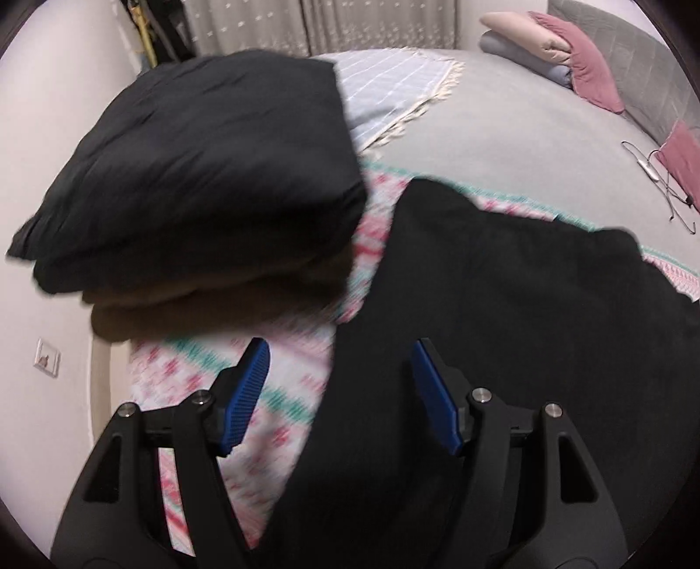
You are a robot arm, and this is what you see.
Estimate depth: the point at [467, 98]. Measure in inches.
20.3 in
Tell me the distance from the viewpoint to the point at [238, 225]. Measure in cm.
13.3 cm
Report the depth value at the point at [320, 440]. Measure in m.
0.146 m
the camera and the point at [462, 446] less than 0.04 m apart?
No
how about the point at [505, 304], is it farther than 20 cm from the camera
No
